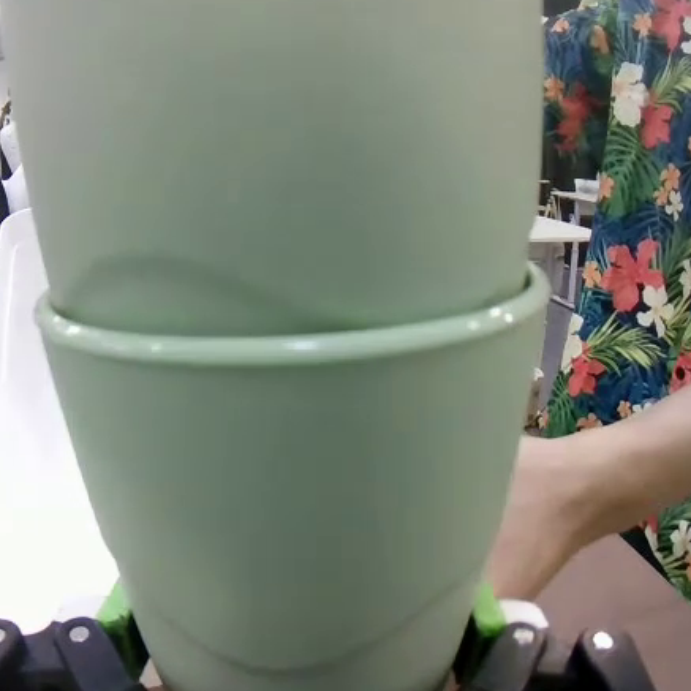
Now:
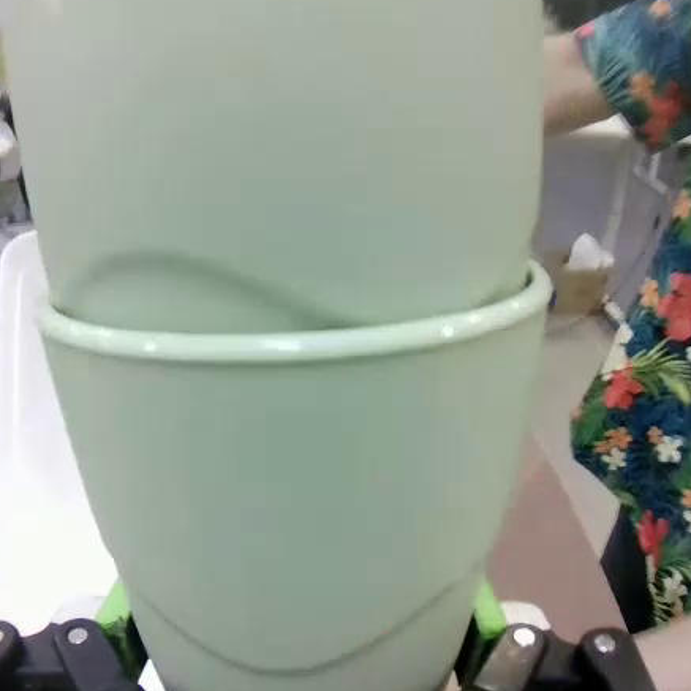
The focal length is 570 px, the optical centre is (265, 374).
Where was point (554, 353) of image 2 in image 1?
hidden
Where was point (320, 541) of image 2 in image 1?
out of view
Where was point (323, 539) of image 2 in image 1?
out of view
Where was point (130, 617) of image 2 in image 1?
on the gripper
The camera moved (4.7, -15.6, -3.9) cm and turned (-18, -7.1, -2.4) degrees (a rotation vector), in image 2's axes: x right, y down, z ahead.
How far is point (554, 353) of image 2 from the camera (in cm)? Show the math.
Match in image 1: hidden, so can't triangulate
Depth ≈ 204.3 cm
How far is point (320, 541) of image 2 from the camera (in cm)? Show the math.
Match in image 1: out of view, so can't triangulate
Depth ≈ 6.6 cm
